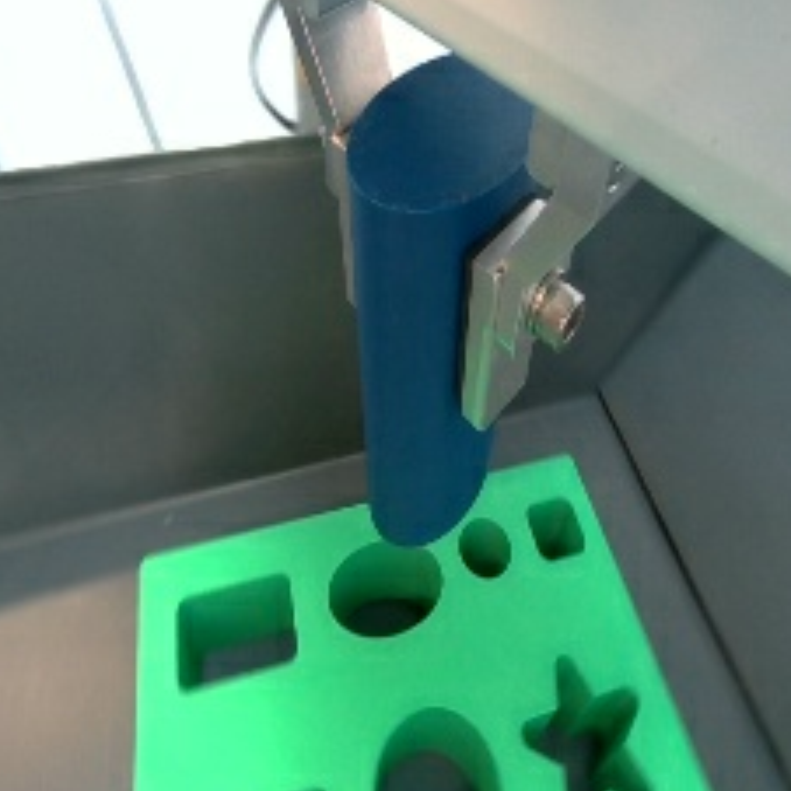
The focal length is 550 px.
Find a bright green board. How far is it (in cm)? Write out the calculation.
Pixel: (530, 663)
Opposite edges: (141, 672), (656, 672)
Size in pixels = 656 - 141 = 515 px
Real size: about 23.2 cm
Distance from the camera = focal length * real size / size in pixels = 550 * 23.2 / 515 = 24.8 cm
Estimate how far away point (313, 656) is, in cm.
24.6
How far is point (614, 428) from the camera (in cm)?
38.5
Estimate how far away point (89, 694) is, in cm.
27.9
